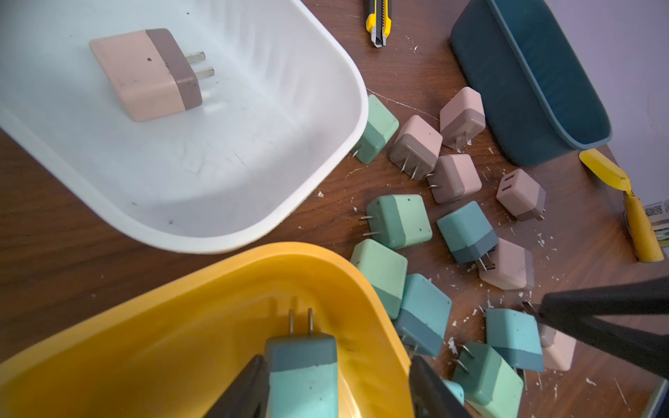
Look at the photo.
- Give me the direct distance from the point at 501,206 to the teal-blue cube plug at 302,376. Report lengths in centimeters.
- 29.5cm
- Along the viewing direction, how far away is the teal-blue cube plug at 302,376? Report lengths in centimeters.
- 12.8cm
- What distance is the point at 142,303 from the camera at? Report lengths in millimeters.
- 85mm
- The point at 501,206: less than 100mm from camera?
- nope
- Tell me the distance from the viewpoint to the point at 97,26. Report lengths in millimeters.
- 165mm
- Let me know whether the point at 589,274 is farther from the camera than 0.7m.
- nope
